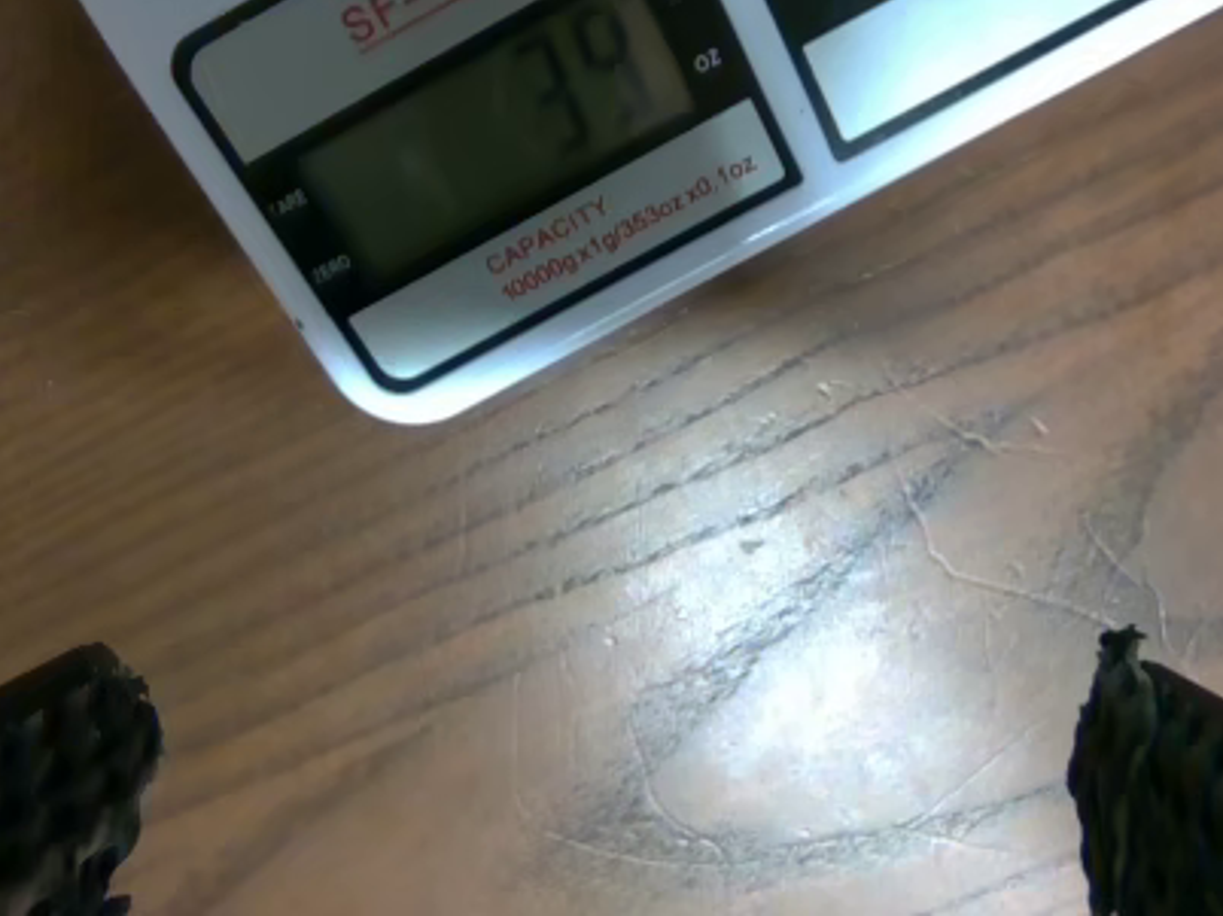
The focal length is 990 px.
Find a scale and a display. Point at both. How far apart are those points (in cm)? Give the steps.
Scale: pixel (530, 53), depth ~ 13.2 cm
Display: pixel (454, 156), depth ~ 13.5 cm
Difference across the image ~ 1.7 cm
Depth difference = 13.5 - 13.2 = 0.3 cm
Total distance = sqrt(difference across the image**2 + depth difference**2) = sqrt(1.7**2 + 0.3**2) = 1.7 cm
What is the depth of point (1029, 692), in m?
0.179
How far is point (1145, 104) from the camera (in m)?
0.156
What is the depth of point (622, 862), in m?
0.184
